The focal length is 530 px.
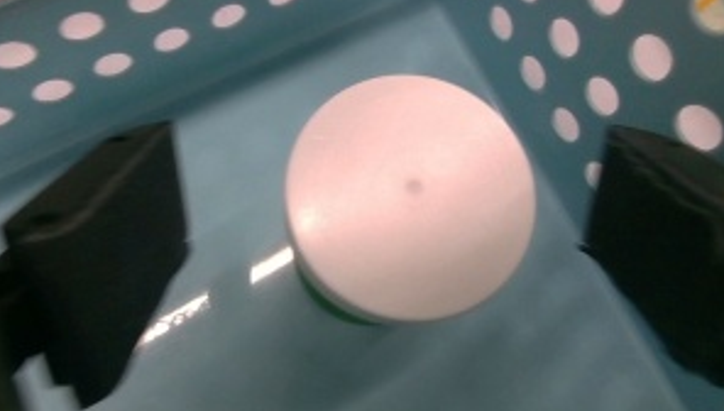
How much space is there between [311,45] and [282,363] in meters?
0.086

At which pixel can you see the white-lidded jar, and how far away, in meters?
[409, 196], 0.084 meters

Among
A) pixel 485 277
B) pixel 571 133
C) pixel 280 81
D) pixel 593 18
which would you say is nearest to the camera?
pixel 485 277

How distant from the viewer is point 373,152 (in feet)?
0.281

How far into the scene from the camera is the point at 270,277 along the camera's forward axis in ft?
0.442

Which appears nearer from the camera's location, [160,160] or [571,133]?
[160,160]

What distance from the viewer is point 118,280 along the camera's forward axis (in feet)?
0.238

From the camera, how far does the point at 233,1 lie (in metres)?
0.123

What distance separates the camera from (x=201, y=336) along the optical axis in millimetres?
131

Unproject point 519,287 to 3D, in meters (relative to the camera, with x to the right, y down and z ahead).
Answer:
(0.041, 0.021, 0.138)

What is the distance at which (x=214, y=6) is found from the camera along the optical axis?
121mm

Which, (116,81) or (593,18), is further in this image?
(116,81)

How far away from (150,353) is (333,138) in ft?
0.261

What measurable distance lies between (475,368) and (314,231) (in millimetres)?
72

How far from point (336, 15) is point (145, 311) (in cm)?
10.1

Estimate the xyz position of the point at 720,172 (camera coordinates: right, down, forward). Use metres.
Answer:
(0.049, -0.005, 0.074)

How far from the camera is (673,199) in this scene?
0.072 meters

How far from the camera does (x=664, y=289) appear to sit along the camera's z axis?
7.7 centimetres
